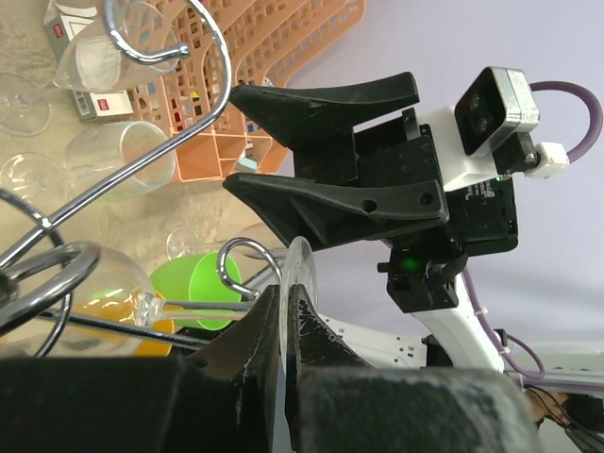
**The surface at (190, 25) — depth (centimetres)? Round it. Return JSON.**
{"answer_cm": 51}

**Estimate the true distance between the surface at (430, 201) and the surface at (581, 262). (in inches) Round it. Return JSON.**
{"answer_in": 26}

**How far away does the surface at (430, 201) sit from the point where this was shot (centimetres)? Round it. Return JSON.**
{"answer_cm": 21}

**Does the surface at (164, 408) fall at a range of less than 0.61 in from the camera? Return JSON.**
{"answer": false}

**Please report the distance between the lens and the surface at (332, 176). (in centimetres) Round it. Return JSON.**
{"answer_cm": 26}

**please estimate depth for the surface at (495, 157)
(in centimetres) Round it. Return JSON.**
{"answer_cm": 22}

